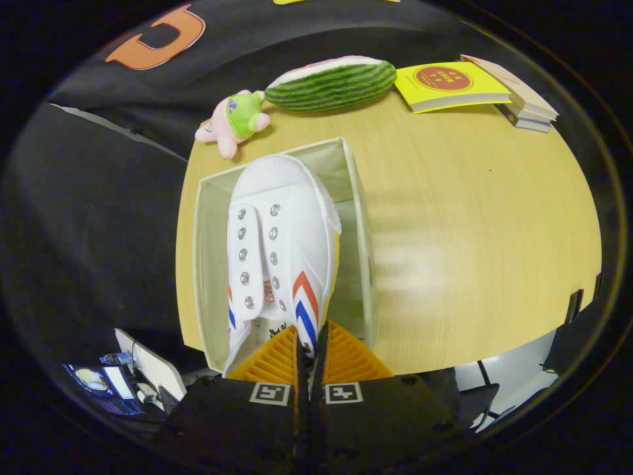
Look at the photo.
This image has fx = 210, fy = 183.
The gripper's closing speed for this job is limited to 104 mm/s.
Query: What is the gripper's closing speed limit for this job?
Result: 104 mm/s
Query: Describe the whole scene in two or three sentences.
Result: A gripper with orange fingers holds a white sneaker with red and blue stripes over an open, pale bin on a light wooden table. Along the back of the table are a pink and green plush toy, a watermelon-patterned item and some books. The surroundings are mostly covered in dark fabric.
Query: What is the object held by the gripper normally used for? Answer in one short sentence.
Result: It is worn on a foot to protect it while walking.
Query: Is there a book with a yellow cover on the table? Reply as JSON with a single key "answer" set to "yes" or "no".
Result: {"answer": "yes"}
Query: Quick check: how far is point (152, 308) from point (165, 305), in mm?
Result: around 76 millimetres
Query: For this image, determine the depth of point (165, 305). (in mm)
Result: around 796 millimetres
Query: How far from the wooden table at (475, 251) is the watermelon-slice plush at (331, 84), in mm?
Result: around 427 millimetres
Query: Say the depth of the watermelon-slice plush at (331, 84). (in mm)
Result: around 301 millimetres
